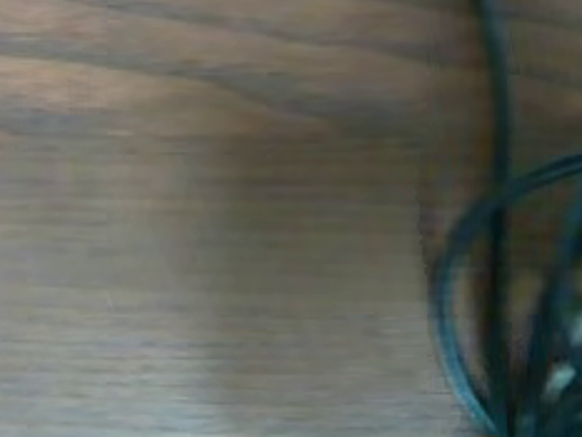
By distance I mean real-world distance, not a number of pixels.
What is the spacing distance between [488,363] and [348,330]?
0.04 meters

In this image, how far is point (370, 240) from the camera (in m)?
0.21

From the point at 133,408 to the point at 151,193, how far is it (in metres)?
0.05

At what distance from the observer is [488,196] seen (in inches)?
8.13

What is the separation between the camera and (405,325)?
0.20m

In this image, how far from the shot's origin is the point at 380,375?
7.95 inches

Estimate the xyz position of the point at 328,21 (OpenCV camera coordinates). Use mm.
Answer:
(11, -51, 219)

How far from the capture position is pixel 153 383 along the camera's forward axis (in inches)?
8.14

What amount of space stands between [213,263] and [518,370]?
82 mm

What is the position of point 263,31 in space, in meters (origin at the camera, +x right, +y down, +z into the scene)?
(-0.006, -0.048, 0.220)

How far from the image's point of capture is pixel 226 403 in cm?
20.4

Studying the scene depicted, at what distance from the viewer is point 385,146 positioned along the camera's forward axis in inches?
8.35

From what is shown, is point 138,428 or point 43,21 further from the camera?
point 43,21

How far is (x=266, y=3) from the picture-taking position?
0.22 m

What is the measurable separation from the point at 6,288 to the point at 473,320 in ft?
0.38

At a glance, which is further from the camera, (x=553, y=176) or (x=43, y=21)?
(x=43, y=21)

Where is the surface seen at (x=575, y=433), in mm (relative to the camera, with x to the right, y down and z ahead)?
(67, 51, 181)

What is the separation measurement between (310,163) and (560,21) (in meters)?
0.08

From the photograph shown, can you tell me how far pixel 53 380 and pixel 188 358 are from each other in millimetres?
33

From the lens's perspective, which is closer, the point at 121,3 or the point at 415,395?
the point at 415,395

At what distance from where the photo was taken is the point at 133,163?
21.7 centimetres
